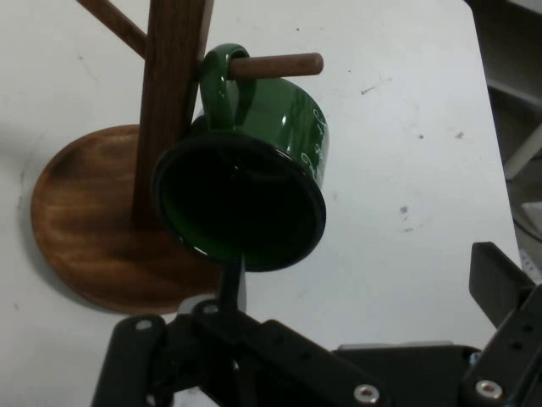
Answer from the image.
### Give me the range from the camera to pixel (173, 181). Answer in m.
0.272 meters.

### What's the depth to pixel (293, 234)? Answer in m.
0.277 meters.

### From where this photo was taken, how far away is pixel (426, 45)? Answer in m.
0.603 meters.

### Say the depth of pixel (318, 40). Answer in m.
0.542 meters.

### Work out which of pixel (329, 383) and pixel (494, 180) is closer to the camera.
Pixel (329, 383).

### Distance of pixel (426, 45) relative to pixel (318, 40)? Answer in m.
0.145 meters.

### Measure the straight-line distance from pixel (4, 319) to pixel (293, 234). Answer in m.
0.163 meters.

